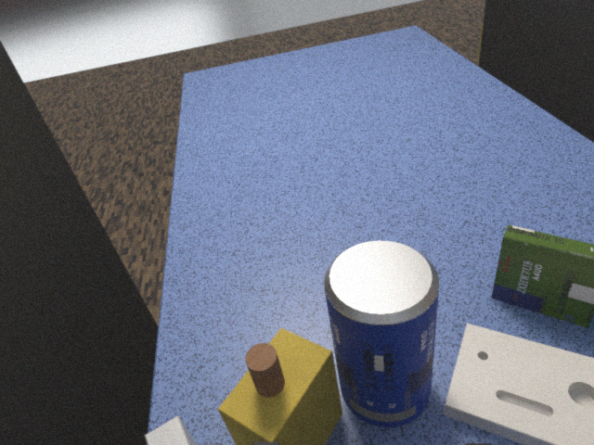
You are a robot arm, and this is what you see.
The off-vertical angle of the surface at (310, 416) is 0°.
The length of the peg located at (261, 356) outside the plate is 1 in.
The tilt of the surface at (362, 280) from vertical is 90°.
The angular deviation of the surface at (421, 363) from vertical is 0°.
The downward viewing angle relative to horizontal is 38°.
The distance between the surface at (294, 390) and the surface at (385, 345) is 2 in.
